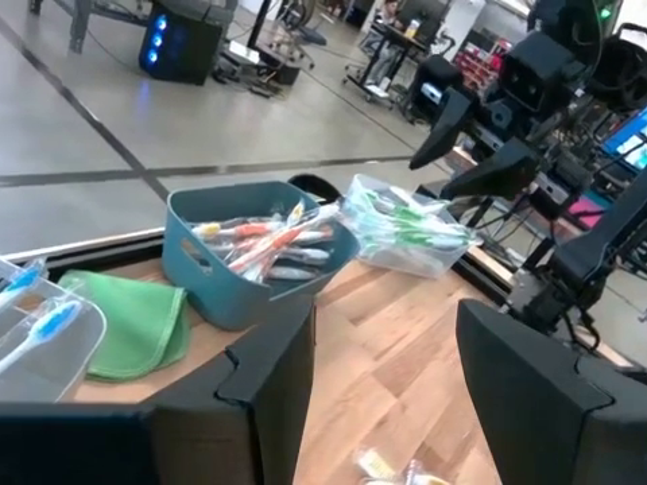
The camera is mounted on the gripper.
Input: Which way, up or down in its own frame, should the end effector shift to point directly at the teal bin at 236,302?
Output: down
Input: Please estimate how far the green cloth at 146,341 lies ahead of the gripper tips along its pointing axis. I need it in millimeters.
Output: 207 mm
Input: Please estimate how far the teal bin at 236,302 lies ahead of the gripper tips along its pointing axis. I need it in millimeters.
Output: 259 mm
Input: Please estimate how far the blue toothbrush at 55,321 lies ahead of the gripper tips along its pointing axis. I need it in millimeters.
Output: 128 mm
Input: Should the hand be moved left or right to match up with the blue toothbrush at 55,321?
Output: left
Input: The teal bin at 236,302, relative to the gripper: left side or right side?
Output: left
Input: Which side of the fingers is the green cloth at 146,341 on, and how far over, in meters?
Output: left 0.172 m
